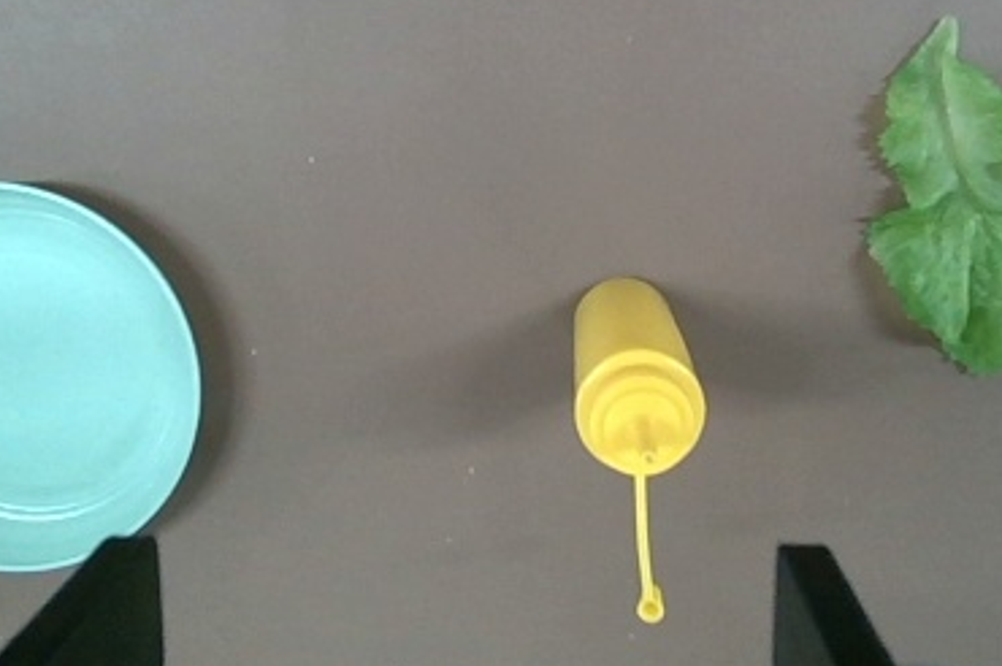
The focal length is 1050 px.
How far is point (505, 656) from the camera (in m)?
0.554
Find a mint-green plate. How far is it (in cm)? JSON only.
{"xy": [1, 369], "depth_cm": 53.1}
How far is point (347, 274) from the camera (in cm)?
52.5
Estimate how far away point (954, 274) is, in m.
0.496
